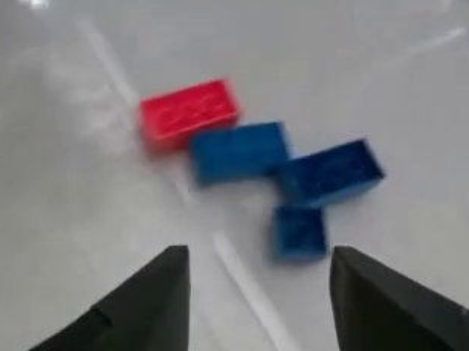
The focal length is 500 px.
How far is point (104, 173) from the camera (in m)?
0.334
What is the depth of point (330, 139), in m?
0.366
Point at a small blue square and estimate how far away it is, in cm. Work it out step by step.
Location: (300, 234)
Opposite edges: (299, 206), (299, 263)
Size in pixels = 263 - 206 = 57 px
Physical size ≈ 3.5 cm
Depth = focal length * physical size / size in pixels = 500 * 3.5 / 57 = 30.7 cm
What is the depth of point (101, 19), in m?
0.390
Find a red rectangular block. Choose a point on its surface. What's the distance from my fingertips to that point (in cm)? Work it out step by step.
Where the fingertips would meet: pixel (260, 273), depth ≈ 10.9 cm
Red rectangular block: pixel (190, 113), depth ≈ 33.5 cm
Ahead = object depth - fingertip depth = 33.5 - 10.9 = 22.6 cm
Right of the fingertips ≈ -2.5 cm
Down from the fingertips ≈ -6.9 cm
Distance = sqrt(ahead^2 + right^2 + down^2) = sqrt(22.6^2 + (-2.5)^2 + (-6.9)^2) = 23.8 cm
